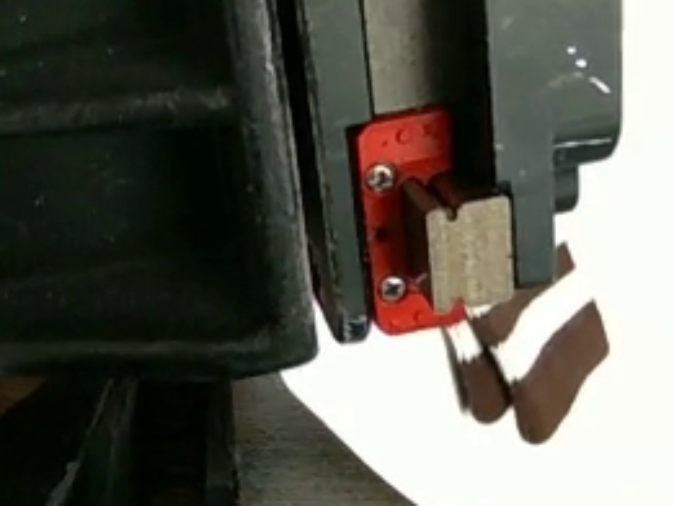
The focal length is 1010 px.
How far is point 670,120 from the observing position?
44.9cm

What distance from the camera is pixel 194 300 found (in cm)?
8.9

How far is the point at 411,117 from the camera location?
79mm

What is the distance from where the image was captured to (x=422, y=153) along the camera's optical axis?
0.081m

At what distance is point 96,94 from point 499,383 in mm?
207

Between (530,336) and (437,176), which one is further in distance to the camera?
(530,336)

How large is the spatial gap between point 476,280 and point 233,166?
0.021m

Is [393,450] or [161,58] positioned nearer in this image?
[161,58]

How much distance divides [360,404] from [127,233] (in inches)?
6.03

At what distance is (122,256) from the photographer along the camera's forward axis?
3.60 inches

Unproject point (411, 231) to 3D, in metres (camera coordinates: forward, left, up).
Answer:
(0.082, -0.006, 0.002)

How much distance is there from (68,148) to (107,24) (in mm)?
12

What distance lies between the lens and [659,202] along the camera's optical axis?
1.407 feet

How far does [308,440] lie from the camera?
9.3 cm

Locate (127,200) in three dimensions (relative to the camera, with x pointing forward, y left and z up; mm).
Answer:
(89, 19, 5)

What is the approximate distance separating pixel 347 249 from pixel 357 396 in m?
0.157

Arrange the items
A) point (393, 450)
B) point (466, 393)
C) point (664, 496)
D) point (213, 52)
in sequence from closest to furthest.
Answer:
point (213, 52) < point (393, 450) < point (466, 393) < point (664, 496)

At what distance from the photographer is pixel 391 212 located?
0.082 m

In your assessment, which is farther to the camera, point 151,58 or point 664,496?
point 664,496

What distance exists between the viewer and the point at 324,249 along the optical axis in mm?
84

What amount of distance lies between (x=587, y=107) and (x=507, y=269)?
0.046ft

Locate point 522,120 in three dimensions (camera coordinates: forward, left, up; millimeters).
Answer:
(75, -13, 10)

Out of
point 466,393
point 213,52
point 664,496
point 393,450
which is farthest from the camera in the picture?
point 664,496
